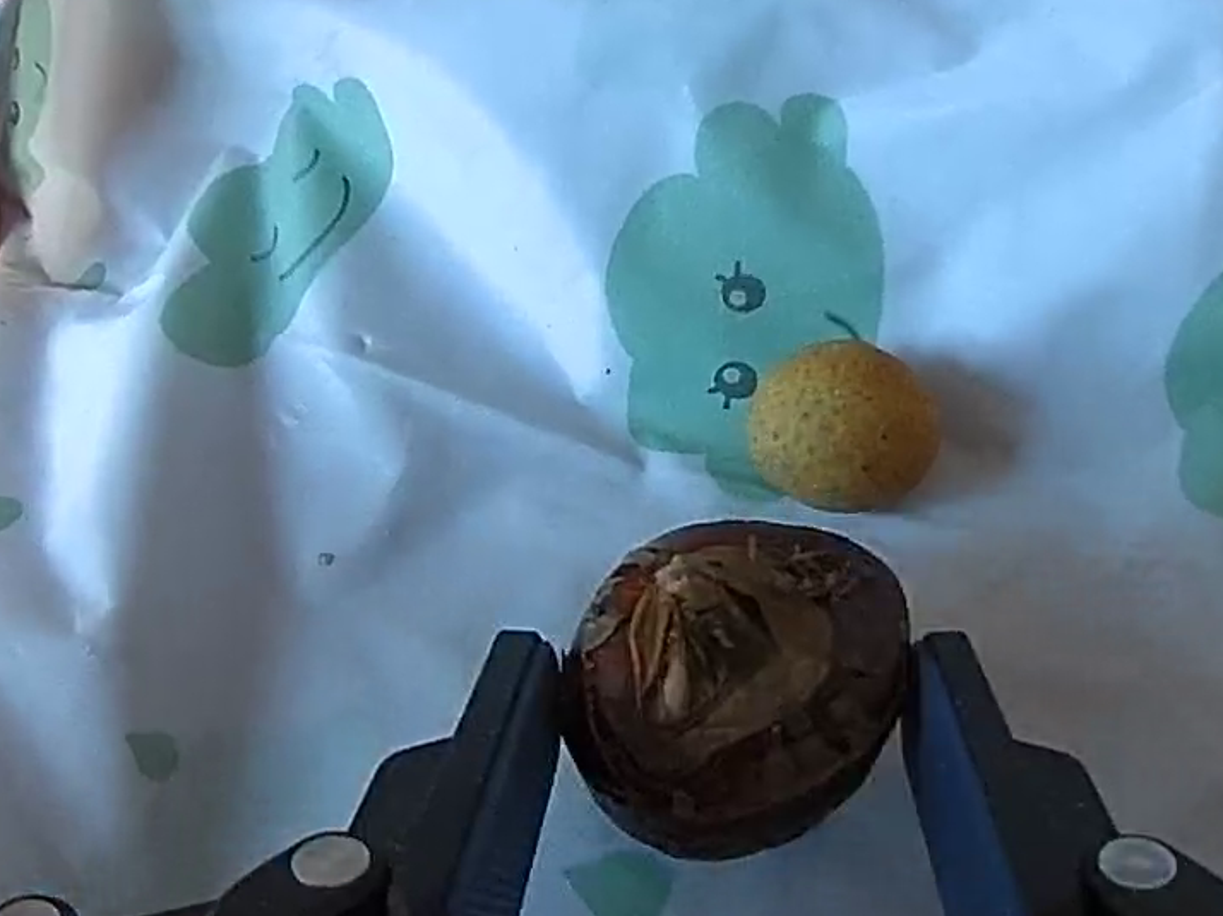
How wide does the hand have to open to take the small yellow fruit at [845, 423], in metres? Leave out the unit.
0.028

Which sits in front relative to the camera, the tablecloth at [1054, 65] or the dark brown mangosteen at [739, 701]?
dark brown mangosteen

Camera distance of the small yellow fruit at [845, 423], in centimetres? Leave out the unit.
14.8

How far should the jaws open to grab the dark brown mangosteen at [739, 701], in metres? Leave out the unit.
0.037

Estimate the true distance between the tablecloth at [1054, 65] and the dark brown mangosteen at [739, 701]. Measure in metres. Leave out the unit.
0.112

